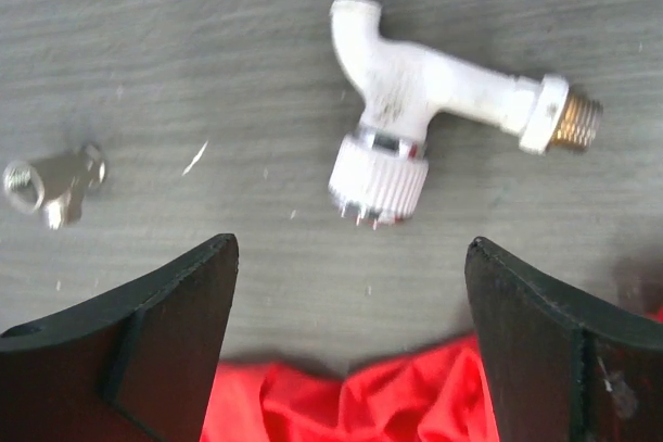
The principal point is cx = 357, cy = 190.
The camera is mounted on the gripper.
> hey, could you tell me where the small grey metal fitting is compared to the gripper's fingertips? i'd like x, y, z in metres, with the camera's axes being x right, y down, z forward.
[-0.155, -0.022, 0.088]
